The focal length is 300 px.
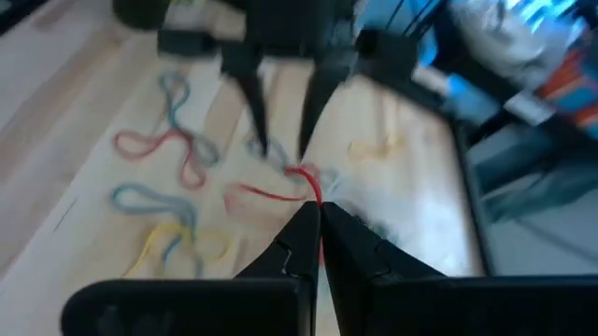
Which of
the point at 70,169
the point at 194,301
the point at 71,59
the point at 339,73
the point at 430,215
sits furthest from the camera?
the point at 430,215

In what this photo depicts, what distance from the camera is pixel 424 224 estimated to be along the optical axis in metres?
0.498

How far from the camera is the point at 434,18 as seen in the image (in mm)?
1282

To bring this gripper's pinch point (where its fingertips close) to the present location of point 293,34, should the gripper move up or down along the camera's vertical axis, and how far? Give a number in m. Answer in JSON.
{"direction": "up", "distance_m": 0.105}

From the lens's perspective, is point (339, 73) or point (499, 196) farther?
point (499, 196)

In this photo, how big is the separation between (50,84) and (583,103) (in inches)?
62.30

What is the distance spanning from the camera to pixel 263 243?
35.4cm

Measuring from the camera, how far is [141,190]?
1.054 ft

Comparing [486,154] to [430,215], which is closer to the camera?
[430,215]

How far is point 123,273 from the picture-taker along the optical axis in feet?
0.910

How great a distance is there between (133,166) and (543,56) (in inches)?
56.05

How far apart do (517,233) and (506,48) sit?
62.55 inches

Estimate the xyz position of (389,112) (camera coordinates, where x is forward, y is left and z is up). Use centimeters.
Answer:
(61.6, -18.8, 11.2)

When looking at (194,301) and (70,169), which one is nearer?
(194,301)

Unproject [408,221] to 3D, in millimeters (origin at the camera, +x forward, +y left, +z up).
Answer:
(483, -179, -86)

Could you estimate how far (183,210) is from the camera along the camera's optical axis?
331 millimetres

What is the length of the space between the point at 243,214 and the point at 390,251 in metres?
0.306

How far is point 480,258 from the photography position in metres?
0.516

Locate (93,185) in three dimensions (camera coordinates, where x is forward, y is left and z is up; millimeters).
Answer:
(303, 203, -18)

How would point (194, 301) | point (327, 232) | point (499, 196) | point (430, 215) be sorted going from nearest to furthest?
point (194, 301) → point (327, 232) → point (430, 215) → point (499, 196)

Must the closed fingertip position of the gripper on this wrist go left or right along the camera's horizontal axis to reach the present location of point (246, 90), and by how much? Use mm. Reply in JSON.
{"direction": "left", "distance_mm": 48}

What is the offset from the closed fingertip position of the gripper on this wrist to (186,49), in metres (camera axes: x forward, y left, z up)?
(0.095, 0.085, 0.099)

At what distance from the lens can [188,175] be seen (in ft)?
1.159

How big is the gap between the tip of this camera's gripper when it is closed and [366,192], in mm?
376

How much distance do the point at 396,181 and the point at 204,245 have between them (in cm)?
33.8

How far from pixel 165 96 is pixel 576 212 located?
3.514 meters

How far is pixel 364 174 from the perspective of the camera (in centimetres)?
49.2
